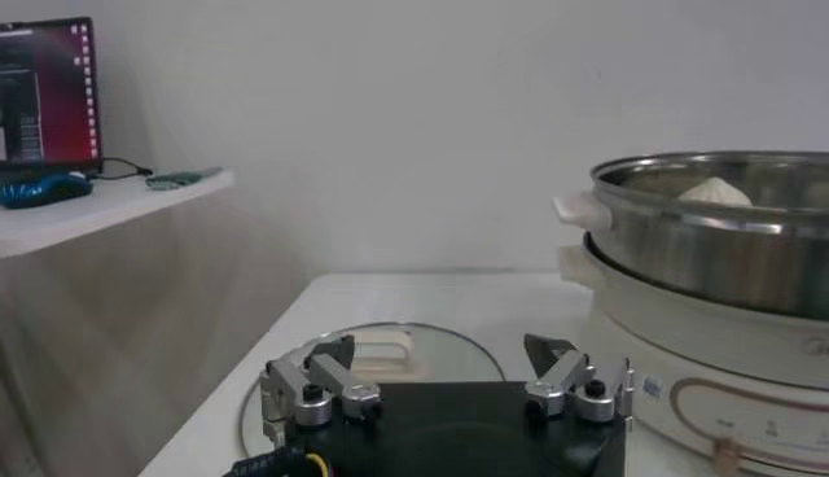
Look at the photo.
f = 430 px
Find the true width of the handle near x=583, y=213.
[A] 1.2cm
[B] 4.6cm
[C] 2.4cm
[B] 4.6cm
